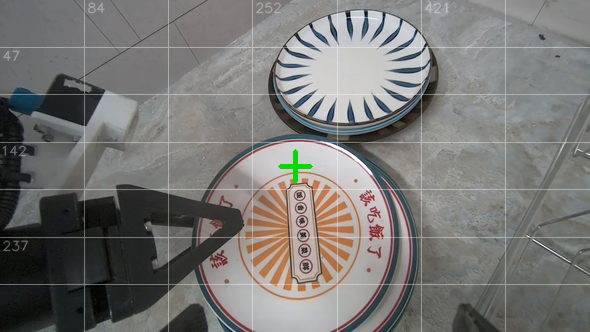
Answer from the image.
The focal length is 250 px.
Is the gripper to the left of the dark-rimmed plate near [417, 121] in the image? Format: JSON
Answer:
{"answer": true}
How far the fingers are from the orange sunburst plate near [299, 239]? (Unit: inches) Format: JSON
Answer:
{"answer_in": 5.5}
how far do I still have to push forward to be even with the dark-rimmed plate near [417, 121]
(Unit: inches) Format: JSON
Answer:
{"answer_in": 10.0}
